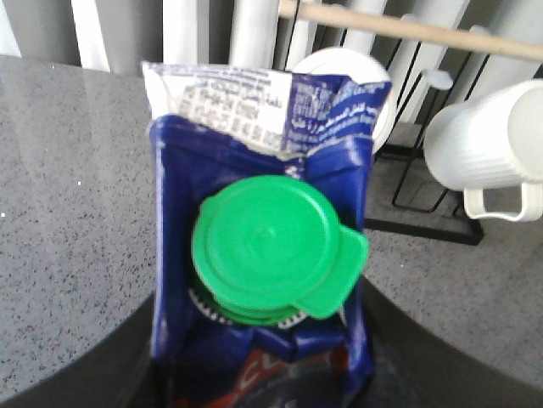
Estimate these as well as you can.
Operator: Could you estimate how far the point at x=75, y=105 is from the camera?
a. 48.2 centimeters
b. 397.1 centimeters
c. 97.4 centimeters
d. 196.7 centimeters
Robot: a
Operator: Could you estimate how far the point at x=443, y=299 is from the camera?
a. 22.2 centimeters
b. 13.4 centimeters
c. 36.9 centimeters
Robot: c
Operator: Could you estimate how far the point at x=458, y=47 is from the camera?
a. 34.5 centimeters
b. 65.2 centimeters
Robot: a
Operator: Could you estimate how far the point at x=45, y=264 is from the camera?
a. 23.0 centimeters
b. 15.9 centimeters
c. 48.0 centimeters
d. 33.2 centimeters
Robot: d
Operator: Could you estimate how far the point at x=403, y=323 is from the camera?
a. 8.4 centimeters
b. 5.9 centimeters
Robot: a
Operator: Could you estimate how far the point at x=376, y=161 is from the camera?
a. 48.9 centimeters
b. 75.8 centimeters
Robot: a
Operator: Along the viewing direction, how far away is the point at x=42, y=345?
a. 62.6 centimeters
b. 28.8 centimeters
c. 13.2 centimeters
Robot: b
